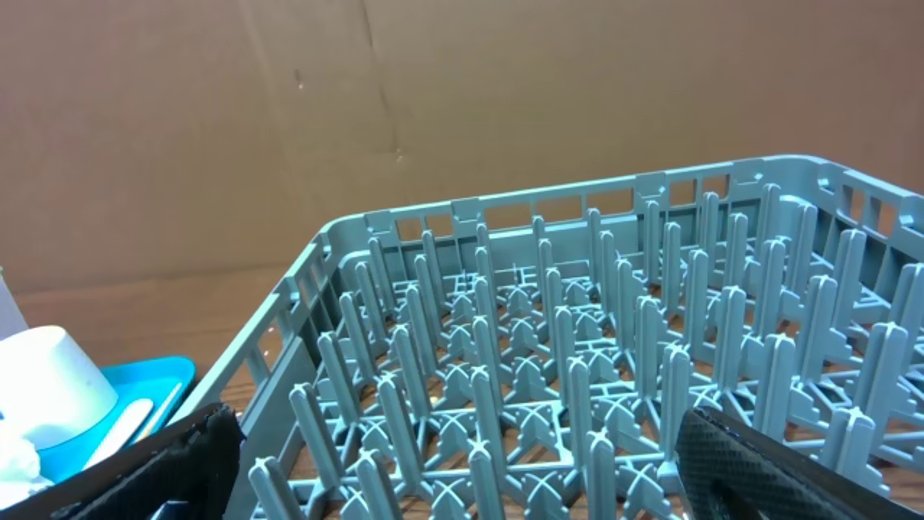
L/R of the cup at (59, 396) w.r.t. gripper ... Left
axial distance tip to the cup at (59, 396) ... 23 centimeters
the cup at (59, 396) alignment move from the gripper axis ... Left by 33 centimeters / down by 19 centimeters
